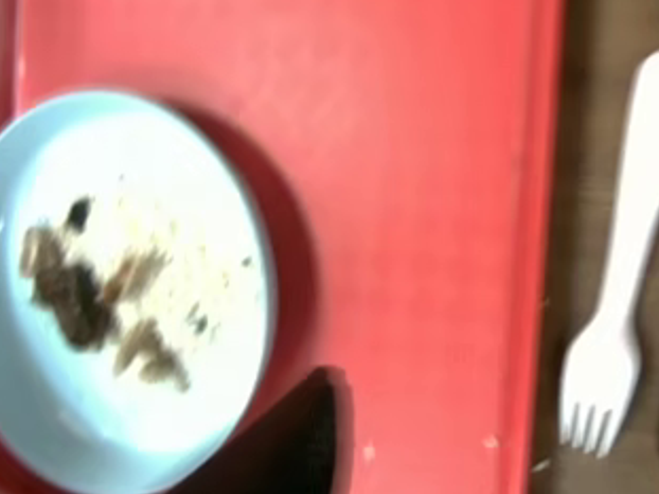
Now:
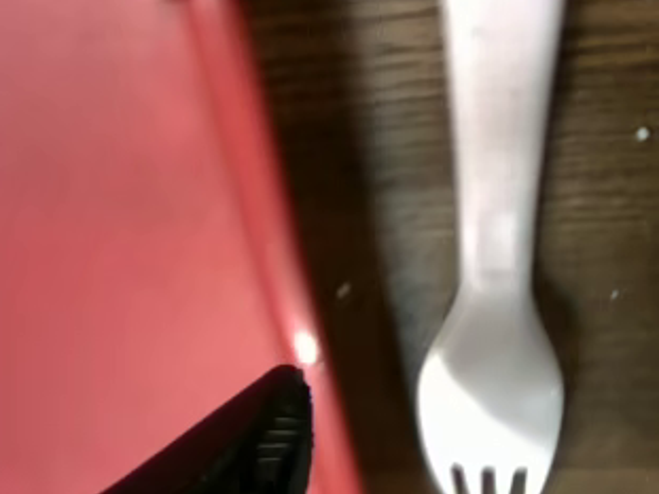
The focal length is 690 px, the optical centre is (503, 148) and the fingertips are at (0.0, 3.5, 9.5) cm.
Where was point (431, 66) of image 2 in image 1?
[606, 212]
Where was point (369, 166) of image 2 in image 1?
[573, 249]
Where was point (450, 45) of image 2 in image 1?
[616, 204]
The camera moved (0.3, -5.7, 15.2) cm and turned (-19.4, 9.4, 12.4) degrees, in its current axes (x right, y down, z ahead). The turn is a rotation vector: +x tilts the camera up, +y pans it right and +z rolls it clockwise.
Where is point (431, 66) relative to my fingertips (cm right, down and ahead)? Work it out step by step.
Same point in image 1: (606, 212)
Lens distortion: small
With the camera's turn undone = (606, 212) rotated by (19.4, -9.4, -12.4) degrees = (479, -35)
Parallax in y = -35 - 66 = -101 px
Pixels from centre = -35 - 148 = -183 px
Depth = (focal length × move down - pixels from centre × move ahead) / parallax = (690 × (-5.7) - (-183) × 15.2) / (-101) = (-3933 - (-2781.6)) / (-101) = -1151.4 / (-101) = 11.4 cm
Right of the camera = (x - centre x) × depth / focal length = (431 - 503) × 11.4 / 690 = -1.2 cm
Down from the camera = (y - centre y) × depth / focal length = (66 - 148) × 11.4 / 690 = -1.4 cm
Offset = (right, down, depth) - fingertips = (-1.2, -1.4, 11.4) - (0.0, 3.5, 9.5) = (-1.2, -4.9, 1.9) cm
Between the fingers? no
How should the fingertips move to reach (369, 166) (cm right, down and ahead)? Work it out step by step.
Same point in image 1: (573, 249)
Lens distortion: small
With the camera's turn undone = (573, 249) rotated by (19.4, -9.4, -12.4) degrees = (454, 9)
Parallax in y = 9 - 166 = -157 px
Pixels from centre = 9 - 148 = -139 px
Depth = (focal length × move down - pixels from centre × move ahead) / parallax = (690 × (-5.7) - (-139) × 15.2) / (-157) = (-3933 - (-2112.8)) / (-157) = -1820.2 / (-157) = 11.6 cm
Right of the camera = (x - centre x) × depth / focal length = (369 - 503) × 11.6 / 690 = -2.3 cm
Down from the camera = (y - centre y) × depth / focal length = (166 - 148) × 11.6 / 690 = 0.3 cm
Offset = (right, down, depth) - fingertips = (-2.3, 0.3, 11.6) - (0.0, 3.5, 9.5) = (-2.3, -3.2, 2.1) cm
Between the fingers? no
